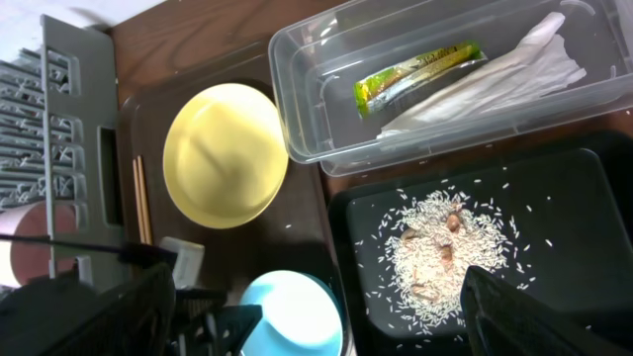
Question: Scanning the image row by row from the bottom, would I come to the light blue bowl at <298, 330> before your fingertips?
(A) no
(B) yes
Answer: B

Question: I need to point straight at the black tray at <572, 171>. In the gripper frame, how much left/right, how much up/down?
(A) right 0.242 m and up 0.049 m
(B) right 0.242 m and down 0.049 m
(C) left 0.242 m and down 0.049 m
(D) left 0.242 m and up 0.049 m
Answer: B

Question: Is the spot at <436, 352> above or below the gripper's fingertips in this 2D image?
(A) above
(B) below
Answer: B

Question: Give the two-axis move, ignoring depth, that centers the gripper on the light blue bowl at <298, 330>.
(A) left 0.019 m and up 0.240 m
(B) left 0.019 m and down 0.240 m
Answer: B

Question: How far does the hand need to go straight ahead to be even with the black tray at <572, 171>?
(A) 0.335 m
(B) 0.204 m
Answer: B

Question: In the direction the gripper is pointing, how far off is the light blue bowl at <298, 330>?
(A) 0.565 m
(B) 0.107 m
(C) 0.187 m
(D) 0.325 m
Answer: C

